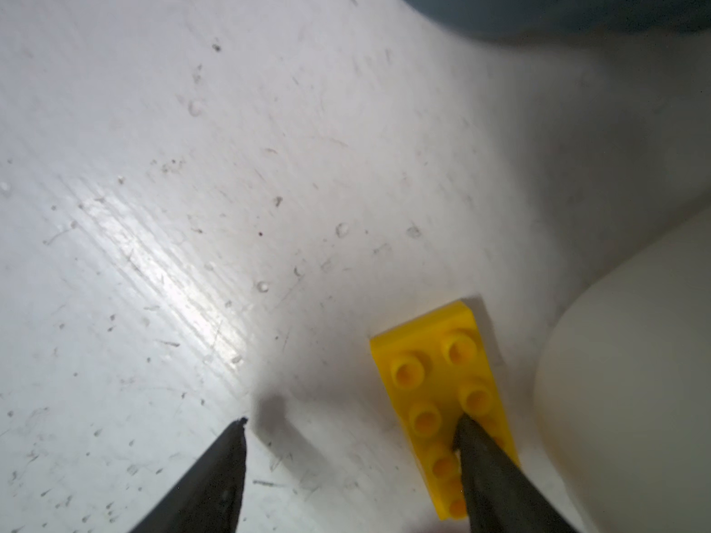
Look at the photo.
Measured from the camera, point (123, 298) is 9.1 centimetres away.
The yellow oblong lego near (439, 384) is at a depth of 9.3 centimetres.
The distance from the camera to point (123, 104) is 8.0 centimetres.
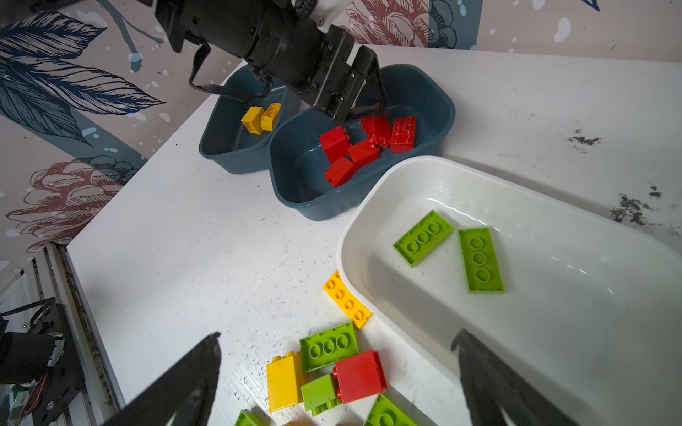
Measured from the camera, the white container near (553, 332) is 21.2 centimetres away.
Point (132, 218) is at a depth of 50.3 centimetres.
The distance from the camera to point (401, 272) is 27.8 centimetres.
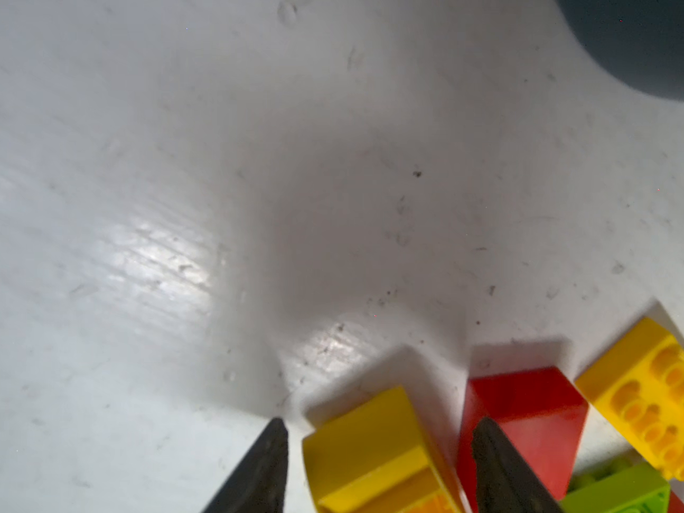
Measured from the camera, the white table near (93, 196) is 7.8 centimetres away.
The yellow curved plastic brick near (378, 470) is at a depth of 9.4 centimetres.
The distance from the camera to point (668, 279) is 10.3 centimetres.
